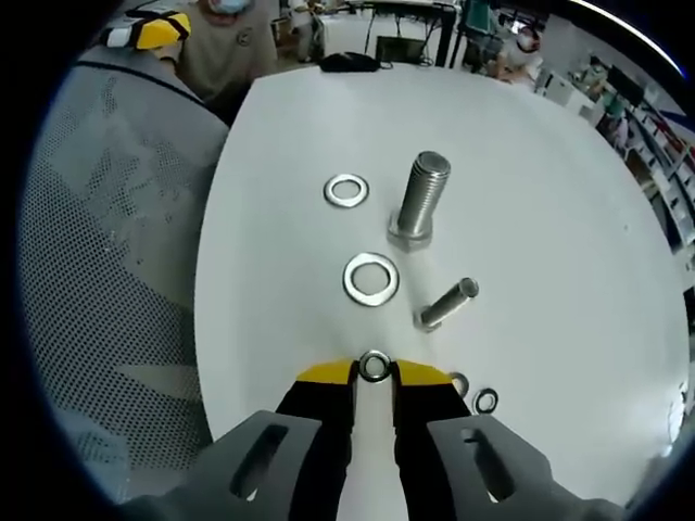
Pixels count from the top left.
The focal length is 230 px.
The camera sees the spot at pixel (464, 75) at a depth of 14.5 inches.
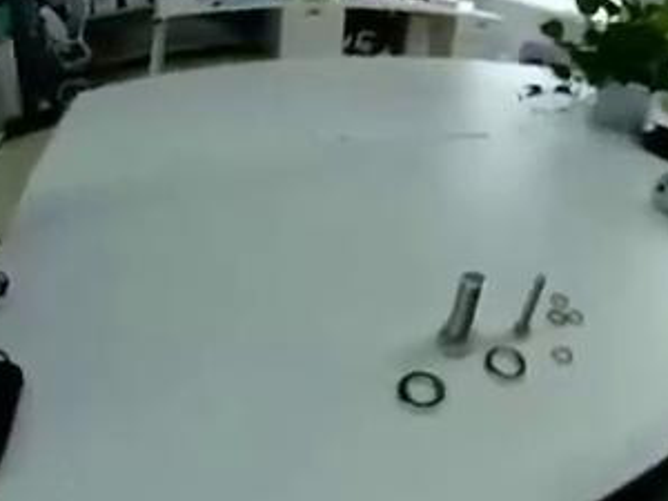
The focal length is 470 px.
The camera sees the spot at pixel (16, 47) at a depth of 120.9 inches.
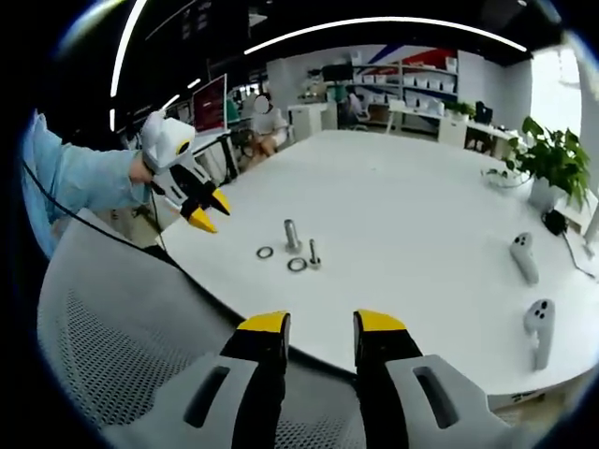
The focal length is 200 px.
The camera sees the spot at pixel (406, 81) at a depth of 145.8 inches.
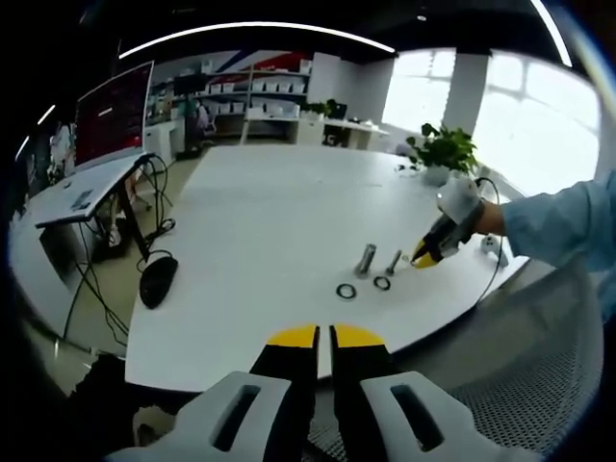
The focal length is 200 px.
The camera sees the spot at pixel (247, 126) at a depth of 108.4 inches.
